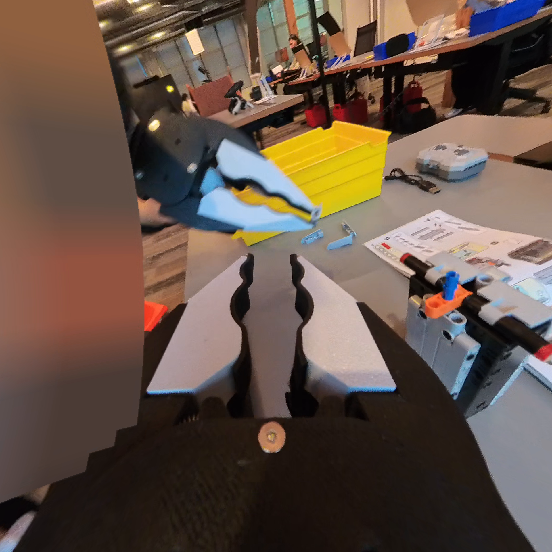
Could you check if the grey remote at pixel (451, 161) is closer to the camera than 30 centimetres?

No.

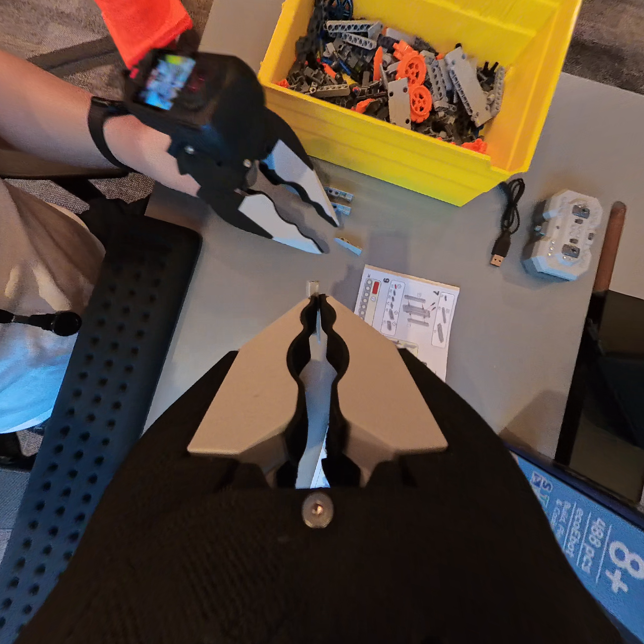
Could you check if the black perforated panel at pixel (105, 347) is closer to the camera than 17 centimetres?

No.

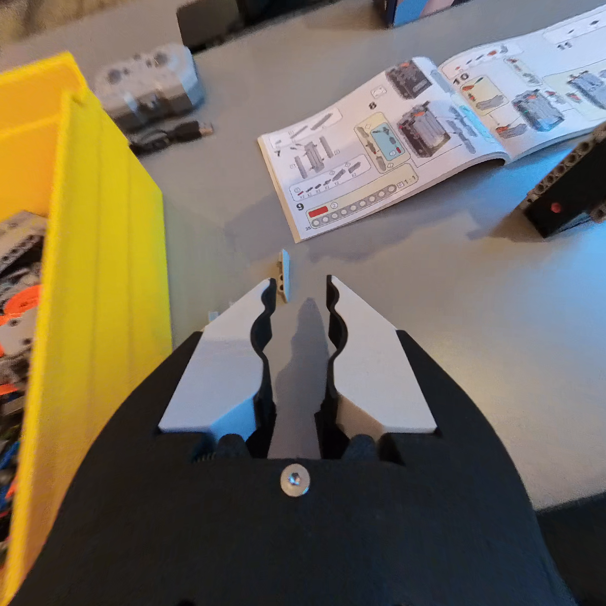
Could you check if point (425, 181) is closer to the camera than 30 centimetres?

Yes.

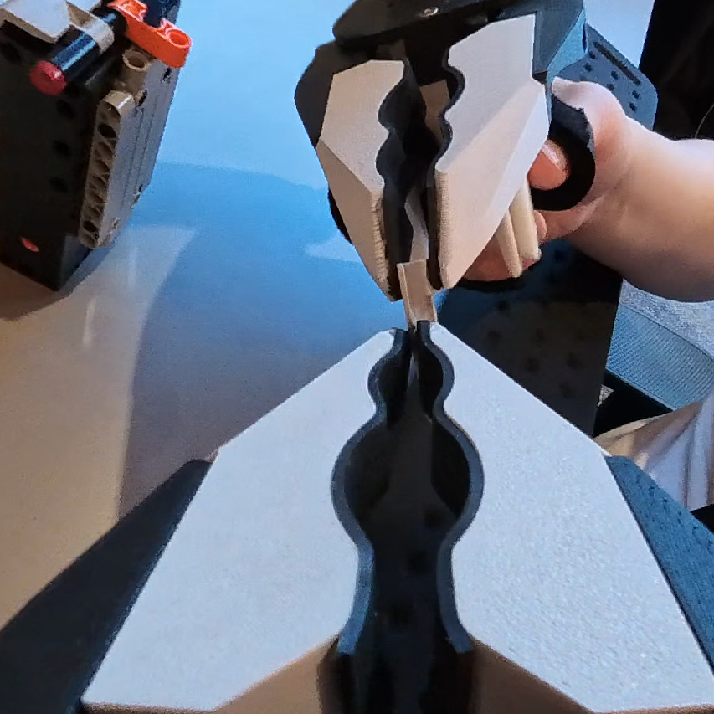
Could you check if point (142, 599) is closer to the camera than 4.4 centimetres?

No.

